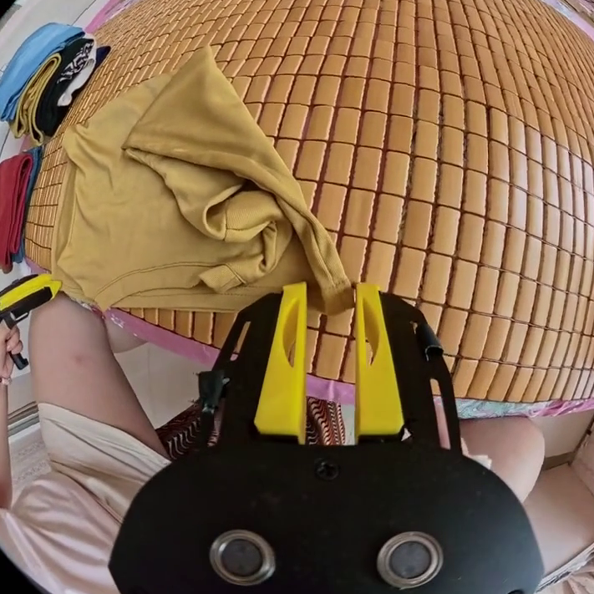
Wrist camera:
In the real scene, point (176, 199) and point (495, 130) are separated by 346 mm, point to point.
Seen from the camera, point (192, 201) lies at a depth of 184 mm.
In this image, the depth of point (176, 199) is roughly 187 mm.
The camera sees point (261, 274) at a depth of 194 mm.
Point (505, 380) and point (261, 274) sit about 293 mm from each other.
